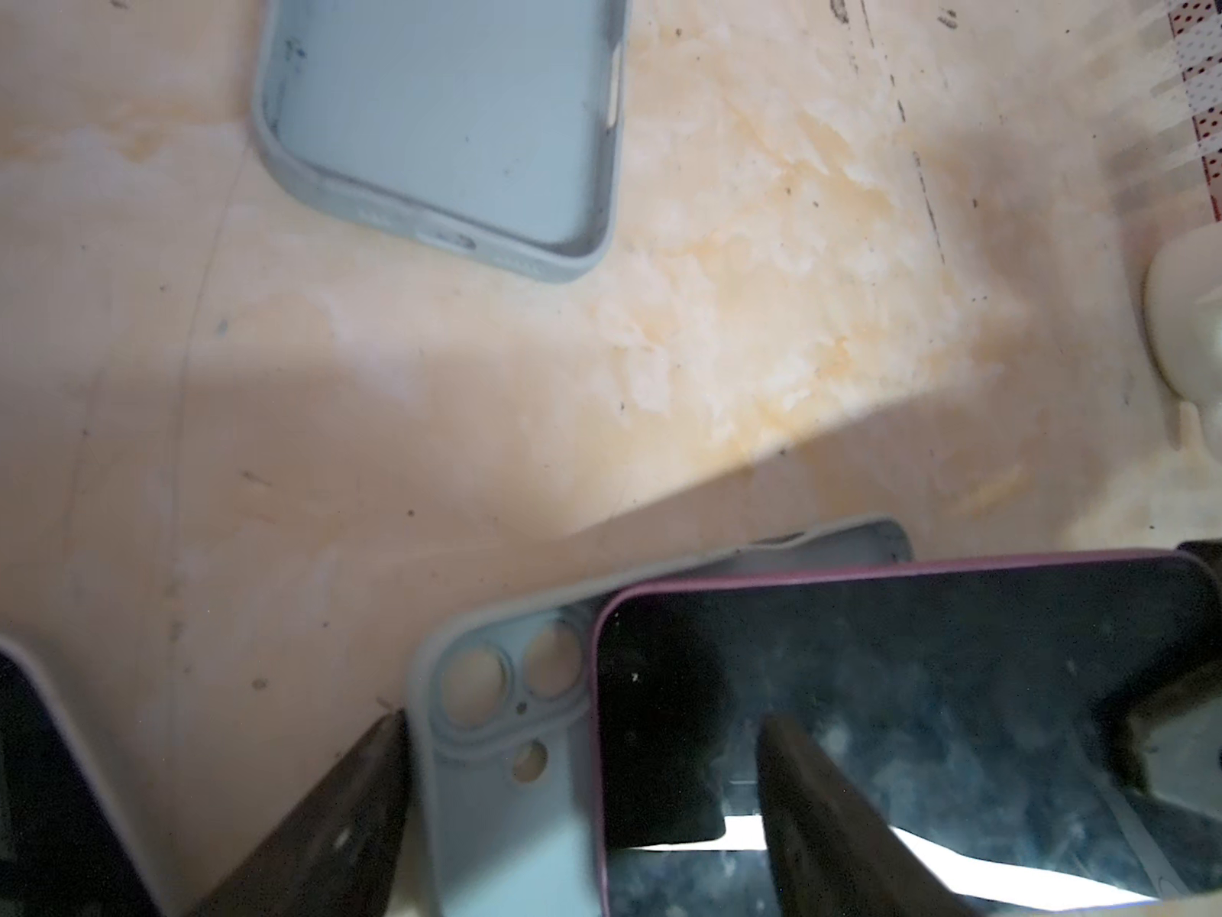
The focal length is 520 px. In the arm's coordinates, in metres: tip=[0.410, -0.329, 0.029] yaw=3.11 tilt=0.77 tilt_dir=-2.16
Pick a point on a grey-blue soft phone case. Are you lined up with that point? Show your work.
Grey-blue soft phone case: pixel (501, 793)
Going straight down, the gripper lands at: (542, 720)
Gap right in the picture ≈ -0.009 m
Gap up in the picture ≈ -0.012 m
Picture right, in the arm's axes = (cos(yaw), sin(yaw)) = (cos(3.11), sin(3.11)) = (-1.000, 0.032)
Picture up, in the arm's axes = (-sin(yaw), cos(yaw)) = (-0.032, -1.000)
Move = gap right × picture right + gap up × picture up = -0.009 × (-1.000, 0.032) + (-0.012) × (-0.032, -1.000) = (0.009, 0.012) m
Target = tip + move = (0.410, -0.329) + (0.009, 0.012) = (0.419, -0.317) m
Distance to move = √(0.009² + 0.012²) = 0.015 m
Lined up (within 0.02 m)? 0.015 < 0.02, so yes
